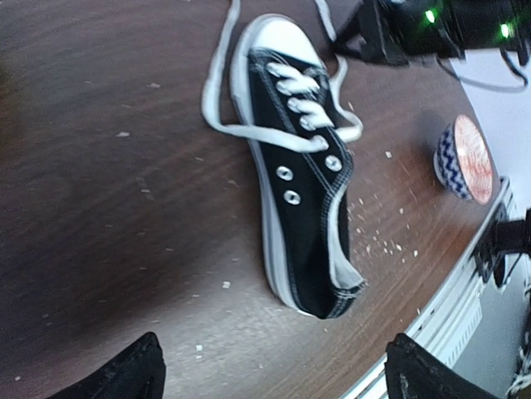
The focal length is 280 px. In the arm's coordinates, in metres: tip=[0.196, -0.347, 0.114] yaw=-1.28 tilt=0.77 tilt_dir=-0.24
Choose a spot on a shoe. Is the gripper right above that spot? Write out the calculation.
Shoe: at (284, 93)
Going straight down, the gripper lands at: (209, 312)
Error right in the image: about 0.036 m
Error up in the image: about 0.156 m
Image right, in the arm's axes = (cos(yaw), sin(yaw)) = (cos(-1.28), sin(-1.28)) = (0.287, -0.958)
Image up, in the arm's axes = (-sin(yaw), cos(yaw)) = (0.958, 0.287)
Move = error right * image right + error up * image up = 0.036 * (0.287, -0.958) + 0.156 * (0.958, 0.287) = (0.160, 0.010) m
Target = tip + move = (0.196, -0.347) + (0.160, 0.010) = (0.356, -0.337) m
Length of the move = sqrt(0.160^2 + 0.010^2) = 0.160 m
Lined up (within 0.02 m)? 0.160 >= 0.02, so no
